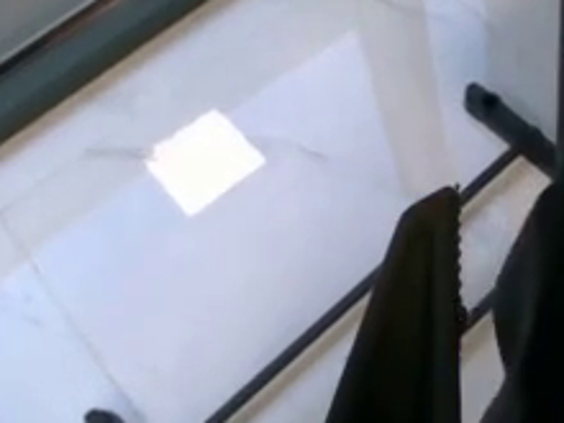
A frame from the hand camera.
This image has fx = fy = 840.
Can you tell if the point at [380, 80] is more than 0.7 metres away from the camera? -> Yes.
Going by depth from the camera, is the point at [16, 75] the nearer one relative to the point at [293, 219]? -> No.
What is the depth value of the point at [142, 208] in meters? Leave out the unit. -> 1.41
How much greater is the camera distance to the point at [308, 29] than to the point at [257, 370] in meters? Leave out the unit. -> 0.30
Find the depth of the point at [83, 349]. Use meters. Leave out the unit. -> 1.31
